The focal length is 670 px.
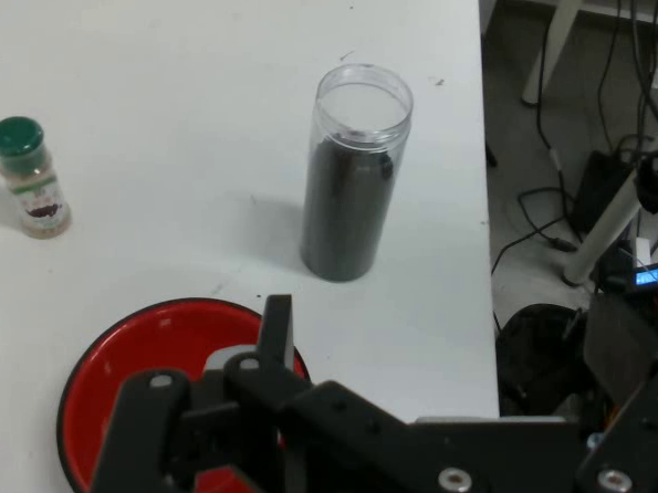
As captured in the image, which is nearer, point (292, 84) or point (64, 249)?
point (64, 249)

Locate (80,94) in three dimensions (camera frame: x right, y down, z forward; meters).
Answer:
(-0.235, -0.144, 0.636)

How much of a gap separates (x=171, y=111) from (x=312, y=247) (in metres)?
0.22

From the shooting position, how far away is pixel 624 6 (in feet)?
4.26

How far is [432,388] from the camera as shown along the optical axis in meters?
0.50

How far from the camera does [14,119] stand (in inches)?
18.88

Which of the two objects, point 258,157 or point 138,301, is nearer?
point 138,301

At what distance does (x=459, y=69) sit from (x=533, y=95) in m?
0.78

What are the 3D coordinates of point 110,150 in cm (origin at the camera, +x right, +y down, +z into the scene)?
(-19.6, -8.6, 60.2)

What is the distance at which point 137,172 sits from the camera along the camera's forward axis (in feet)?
1.94

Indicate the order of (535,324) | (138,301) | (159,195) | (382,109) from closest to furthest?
(382,109) < (138,301) < (159,195) < (535,324)

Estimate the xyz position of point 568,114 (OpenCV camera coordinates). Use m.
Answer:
(0.514, -0.284, 1.440)

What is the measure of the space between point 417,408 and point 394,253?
134mm

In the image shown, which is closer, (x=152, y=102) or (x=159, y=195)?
(x=159, y=195)

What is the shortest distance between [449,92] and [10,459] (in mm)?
501

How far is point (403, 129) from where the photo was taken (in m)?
0.41

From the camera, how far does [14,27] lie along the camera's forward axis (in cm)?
68.0

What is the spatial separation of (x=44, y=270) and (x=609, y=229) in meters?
0.86

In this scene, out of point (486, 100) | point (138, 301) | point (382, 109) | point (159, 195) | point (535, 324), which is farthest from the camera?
point (486, 100)

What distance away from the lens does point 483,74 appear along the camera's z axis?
1.49 meters

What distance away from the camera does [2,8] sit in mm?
694

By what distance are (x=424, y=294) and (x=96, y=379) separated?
0.26m

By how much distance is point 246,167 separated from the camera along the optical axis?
603 millimetres
